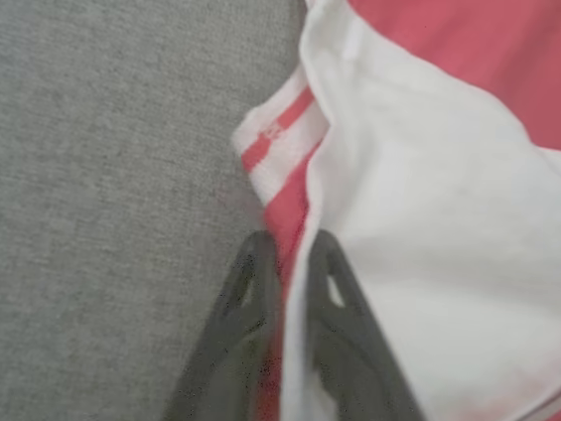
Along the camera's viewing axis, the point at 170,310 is 0.123 meters out.
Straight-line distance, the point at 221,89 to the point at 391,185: 0.060 meters.
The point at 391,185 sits 0.132 meters from the camera.
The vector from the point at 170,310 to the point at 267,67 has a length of 0.085 meters.
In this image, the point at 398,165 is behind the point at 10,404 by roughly 0.031 meters.
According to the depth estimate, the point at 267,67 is 0.160 meters from the camera.
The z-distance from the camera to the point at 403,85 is 0.157 meters.
